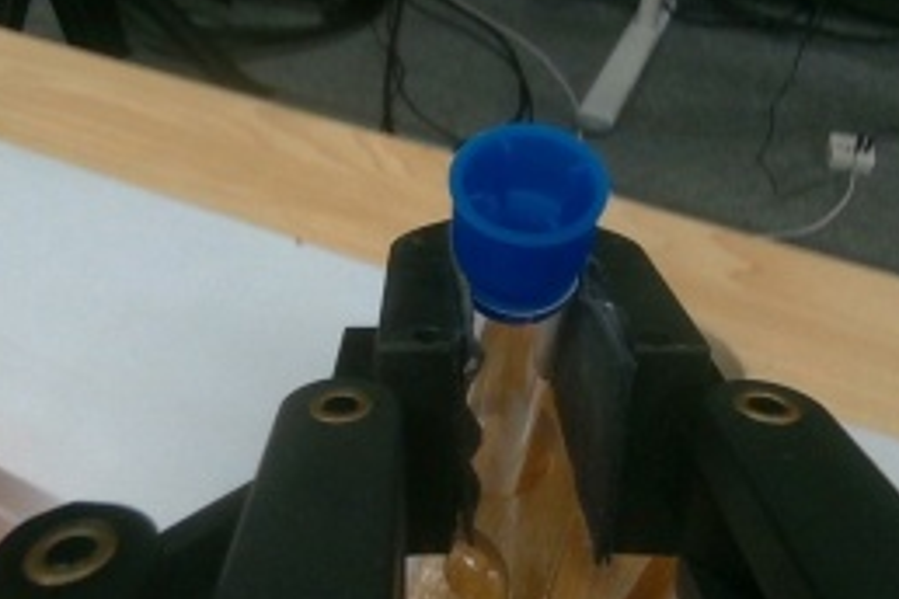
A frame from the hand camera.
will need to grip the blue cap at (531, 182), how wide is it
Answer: ~1.2 centimeters.
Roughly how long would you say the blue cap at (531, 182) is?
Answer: ~1.9 centimeters.
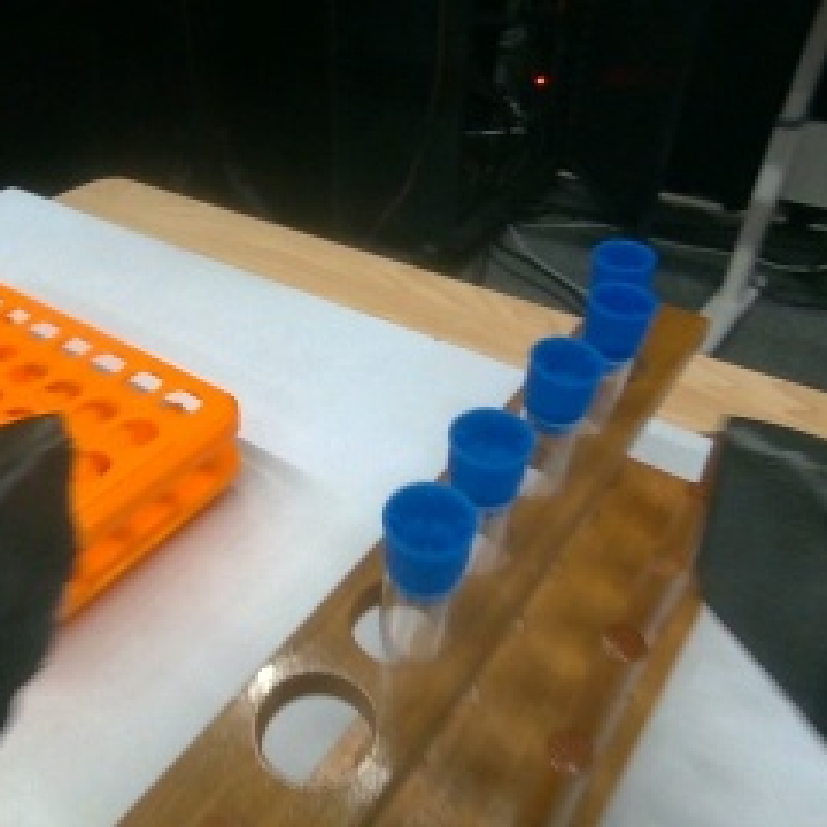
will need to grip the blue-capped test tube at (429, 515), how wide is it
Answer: ~1.3 centimeters.
